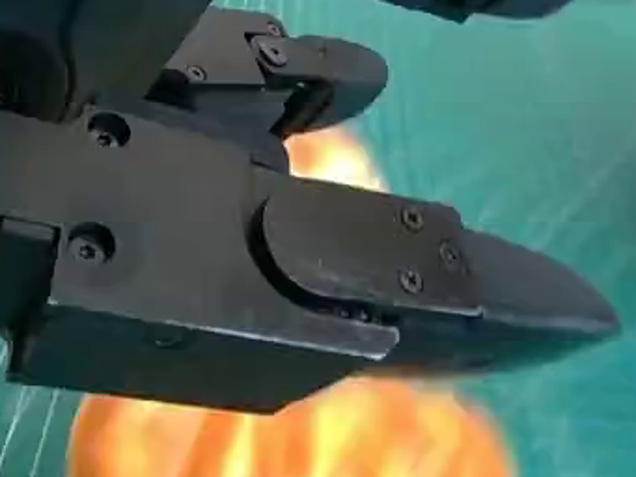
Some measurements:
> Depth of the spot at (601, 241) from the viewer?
roughly 30.2 centimeters
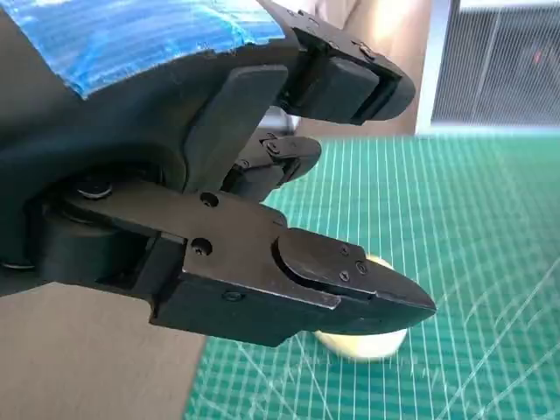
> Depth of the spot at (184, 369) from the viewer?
roughly 25.4 centimeters
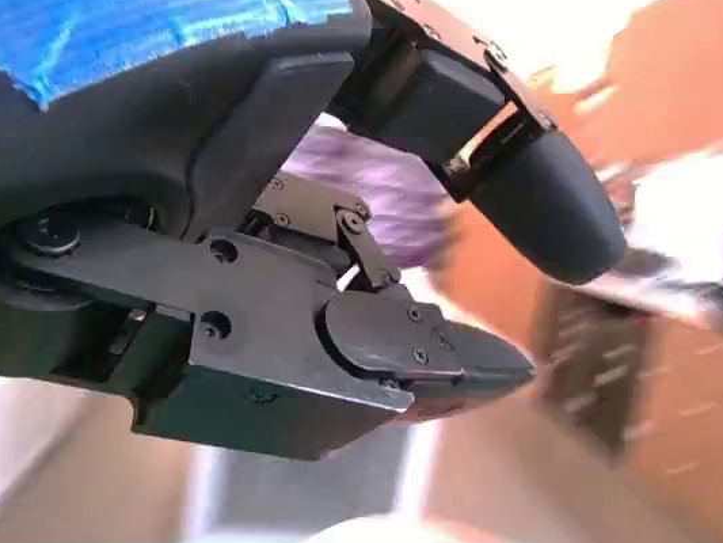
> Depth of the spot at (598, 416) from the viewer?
roughly 261.9 centimeters
